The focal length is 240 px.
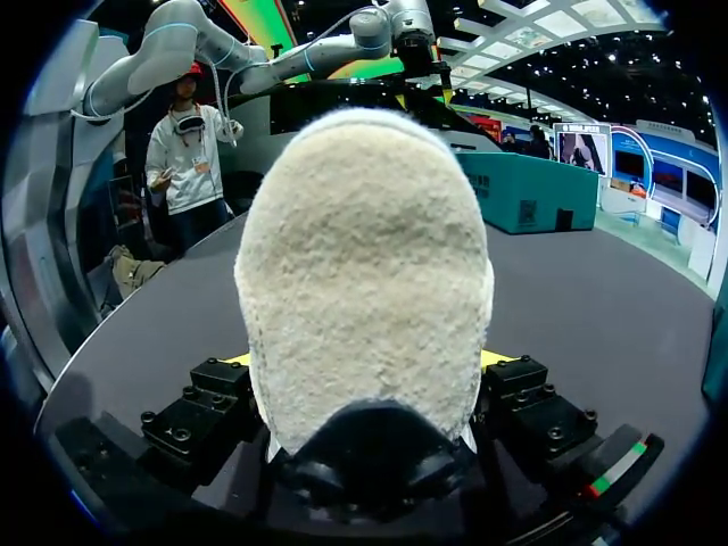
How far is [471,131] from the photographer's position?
2344mm

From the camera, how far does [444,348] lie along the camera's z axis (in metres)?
0.053

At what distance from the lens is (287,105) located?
2062 mm

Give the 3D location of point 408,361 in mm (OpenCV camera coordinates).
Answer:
(9, 23, 52)

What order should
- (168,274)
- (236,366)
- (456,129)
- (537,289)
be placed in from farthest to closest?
(456,129) > (168,274) > (537,289) > (236,366)

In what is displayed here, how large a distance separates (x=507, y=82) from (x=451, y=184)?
754.8cm

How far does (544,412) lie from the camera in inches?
1.85

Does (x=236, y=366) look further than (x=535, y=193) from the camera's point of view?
No

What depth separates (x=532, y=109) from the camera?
14.941 feet

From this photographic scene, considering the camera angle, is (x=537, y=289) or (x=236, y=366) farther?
(x=537, y=289)

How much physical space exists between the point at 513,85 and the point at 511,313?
7537 mm

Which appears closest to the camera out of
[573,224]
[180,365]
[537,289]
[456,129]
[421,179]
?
[421,179]

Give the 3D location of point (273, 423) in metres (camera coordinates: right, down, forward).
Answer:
(-0.027, 0.047, 0.054)

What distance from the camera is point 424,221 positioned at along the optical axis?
52mm

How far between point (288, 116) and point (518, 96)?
630.5 centimetres

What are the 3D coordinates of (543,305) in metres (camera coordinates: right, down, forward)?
(0.160, 0.040, 0.177)

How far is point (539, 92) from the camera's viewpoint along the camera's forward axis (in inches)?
170.40

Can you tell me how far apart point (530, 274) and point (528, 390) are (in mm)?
217

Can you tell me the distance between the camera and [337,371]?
5.1 cm

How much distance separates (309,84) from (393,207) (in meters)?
2.791

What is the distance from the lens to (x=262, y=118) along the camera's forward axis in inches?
80.90

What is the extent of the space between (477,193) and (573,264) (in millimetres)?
266

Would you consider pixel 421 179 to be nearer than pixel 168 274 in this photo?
Yes
